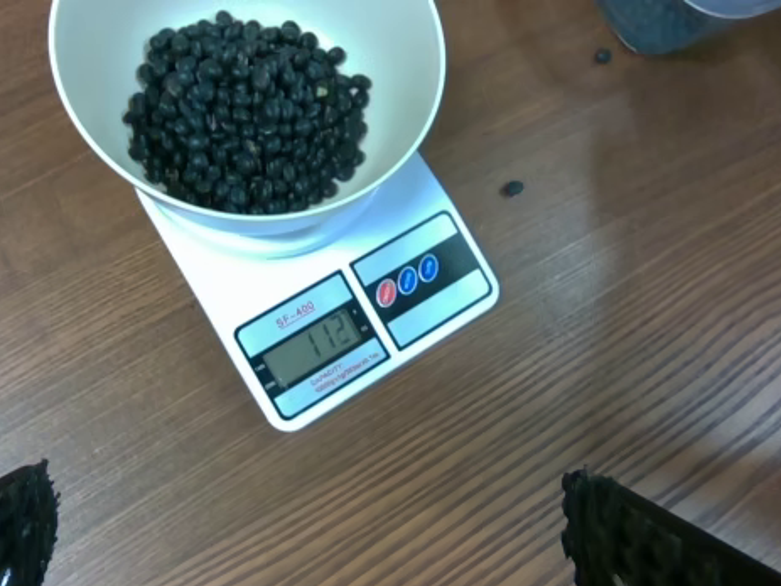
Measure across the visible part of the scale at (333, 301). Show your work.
Real size ≈ 15.0 cm
Edges: (208, 316), (438, 183)
Size in pixels = √((438 - 208)² + (316 - 183)²) = 266 px
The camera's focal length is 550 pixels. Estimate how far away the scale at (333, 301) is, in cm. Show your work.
Distance from the camera = focal length × real size / size in pixels = 550 × 15.0 / 266 = 31.0 cm
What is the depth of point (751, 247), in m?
0.363
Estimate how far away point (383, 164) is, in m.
0.256
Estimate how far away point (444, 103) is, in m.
0.356
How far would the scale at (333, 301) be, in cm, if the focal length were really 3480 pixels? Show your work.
Distance from the camera = focal length × real size / size in pixels = 3480 × 15.0 / 266 = 196.2 cm
